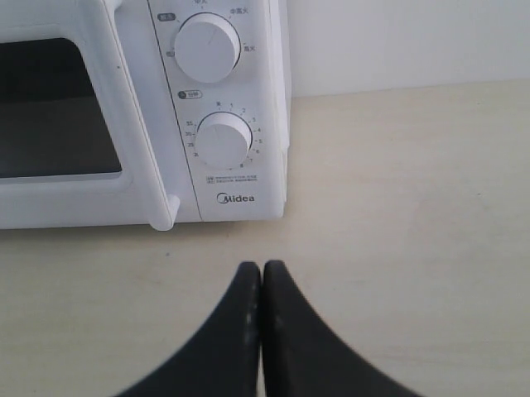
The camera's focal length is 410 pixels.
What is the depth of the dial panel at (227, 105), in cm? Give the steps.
Real size ≈ 7.9 cm
Edge pixels: (176, 112), (274, 99)
Size in the image = √((274 − 176)² + (112 − 99)²) = 99 px
Distance from the camera = focal length × real size ÷ size in the image = 410 × 7.9 ÷ 99 = 32.7 cm
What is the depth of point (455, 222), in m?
0.393
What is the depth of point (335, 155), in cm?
51.7
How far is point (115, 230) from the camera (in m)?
0.437
